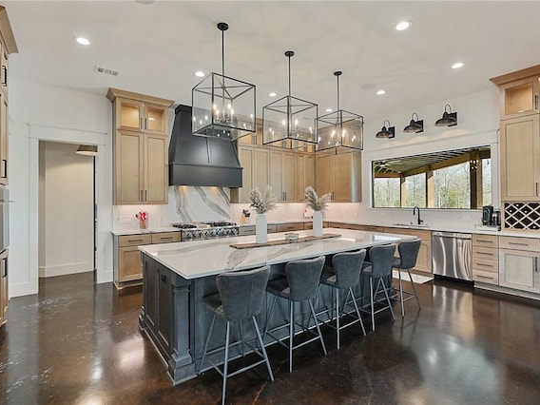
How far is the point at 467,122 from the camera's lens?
5.27m

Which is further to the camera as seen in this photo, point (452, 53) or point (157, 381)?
point (452, 53)

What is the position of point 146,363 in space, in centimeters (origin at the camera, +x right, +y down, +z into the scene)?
(-107, 140, 261)

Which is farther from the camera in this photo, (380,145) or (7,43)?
(380,145)

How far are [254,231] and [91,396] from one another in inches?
166

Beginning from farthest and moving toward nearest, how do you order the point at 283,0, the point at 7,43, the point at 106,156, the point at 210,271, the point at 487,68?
the point at 106,156 > the point at 487,68 > the point at 7,43 > the point at 283,0 > the point at 210,271

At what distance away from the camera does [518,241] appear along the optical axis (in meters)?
4.35

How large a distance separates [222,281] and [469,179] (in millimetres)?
5081

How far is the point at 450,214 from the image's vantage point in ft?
18.1

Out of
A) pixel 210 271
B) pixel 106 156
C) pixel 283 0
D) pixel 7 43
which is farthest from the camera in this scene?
pixel 106 156

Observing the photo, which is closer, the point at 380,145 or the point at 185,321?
the point at 185,321

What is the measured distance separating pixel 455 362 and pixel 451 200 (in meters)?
3.64

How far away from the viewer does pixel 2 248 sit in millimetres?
3123

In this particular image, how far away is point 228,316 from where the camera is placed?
217 centimetres

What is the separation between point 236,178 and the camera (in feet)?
20.0

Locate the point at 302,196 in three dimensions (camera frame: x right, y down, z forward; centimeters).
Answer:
(82, -15, 754)

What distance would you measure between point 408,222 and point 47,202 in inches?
274

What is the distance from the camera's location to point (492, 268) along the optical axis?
15.1ft

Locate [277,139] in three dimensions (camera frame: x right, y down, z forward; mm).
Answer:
(87, -781, 3718)

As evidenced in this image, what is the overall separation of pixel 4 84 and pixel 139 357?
332cm

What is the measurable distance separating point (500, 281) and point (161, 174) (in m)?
5.72

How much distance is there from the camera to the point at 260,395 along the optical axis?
7.18ft

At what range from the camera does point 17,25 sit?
303 cm
